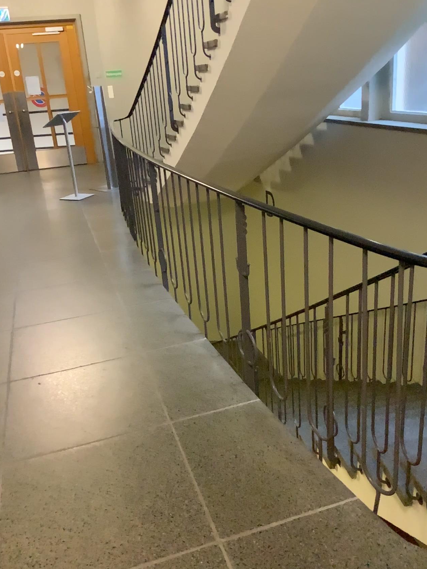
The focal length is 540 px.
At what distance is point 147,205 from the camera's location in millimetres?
3926

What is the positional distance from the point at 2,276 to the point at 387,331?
326 cm

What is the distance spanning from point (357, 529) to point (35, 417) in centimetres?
144

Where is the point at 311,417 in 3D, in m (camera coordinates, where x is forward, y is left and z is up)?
(3.50, -0.63, -0.86)

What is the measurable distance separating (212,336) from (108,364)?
0.57 meters

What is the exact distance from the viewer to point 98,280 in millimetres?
4046

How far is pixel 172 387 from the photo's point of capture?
2.61m

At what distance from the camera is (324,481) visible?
194 centimetres

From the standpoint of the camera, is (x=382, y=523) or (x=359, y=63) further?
(x=359, y=63)

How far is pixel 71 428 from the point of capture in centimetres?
235

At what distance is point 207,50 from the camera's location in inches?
168

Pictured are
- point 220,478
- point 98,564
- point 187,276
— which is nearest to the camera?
point 98,564

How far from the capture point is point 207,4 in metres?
4.02

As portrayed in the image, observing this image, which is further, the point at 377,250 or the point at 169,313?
the point at 169,313

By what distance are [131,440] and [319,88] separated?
11.4ft

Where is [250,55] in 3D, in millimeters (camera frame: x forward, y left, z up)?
(3941, -279, 1700)

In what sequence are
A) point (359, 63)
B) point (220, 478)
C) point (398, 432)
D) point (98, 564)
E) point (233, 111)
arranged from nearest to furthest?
point (98, 564) < point (220, 478) < point (398, 432) < point (359, 63) < point (233, 111)

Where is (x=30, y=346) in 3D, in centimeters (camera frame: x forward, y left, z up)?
(311, 105, -36)

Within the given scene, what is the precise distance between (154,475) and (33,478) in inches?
18.3

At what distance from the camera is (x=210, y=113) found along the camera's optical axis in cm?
486

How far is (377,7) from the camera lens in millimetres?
3500

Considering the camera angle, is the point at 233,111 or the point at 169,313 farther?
the point at 233,111

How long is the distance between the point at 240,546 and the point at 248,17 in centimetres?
322
